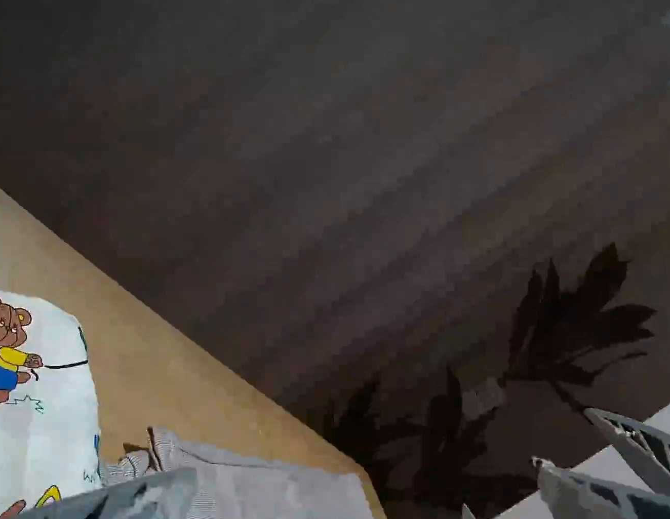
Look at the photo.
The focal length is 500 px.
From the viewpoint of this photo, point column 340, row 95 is ninety-seven centimetres away.
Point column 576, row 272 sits one hundred fifty-six centimetres from the camera.
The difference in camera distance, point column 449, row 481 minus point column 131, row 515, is one hundred twenty-one centimetres.
